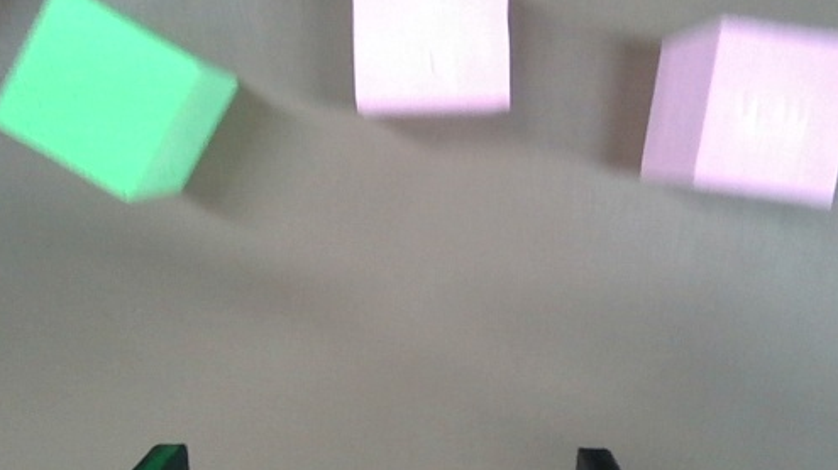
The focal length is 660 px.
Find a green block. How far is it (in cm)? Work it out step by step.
Pixel: (100, 93)
Endpoints: (22, 50), (202, 151)
Size in the image = √((202 - 22)² + (151 - 50)²) = 206 px
Real size ≈ 8.2 cm
Depth = focal length × real size / size in the image = 660 × 8.2 / 206 = 26.3 cm
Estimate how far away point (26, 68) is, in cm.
24.6
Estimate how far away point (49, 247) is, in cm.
31.7
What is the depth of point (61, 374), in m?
0.326
